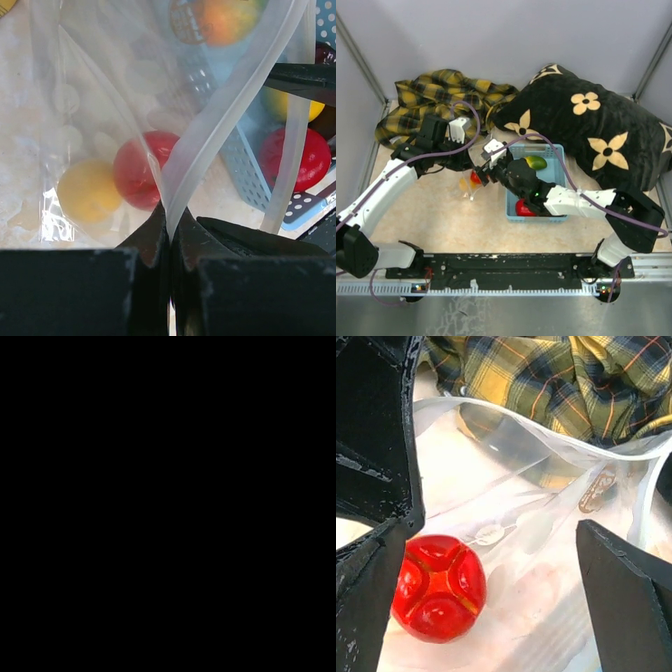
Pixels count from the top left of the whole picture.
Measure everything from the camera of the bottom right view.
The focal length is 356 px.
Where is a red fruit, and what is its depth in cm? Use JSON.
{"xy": [438, 589], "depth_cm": 19.3}
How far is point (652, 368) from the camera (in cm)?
40.3
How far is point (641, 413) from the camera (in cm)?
42.5
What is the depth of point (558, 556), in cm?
35.7
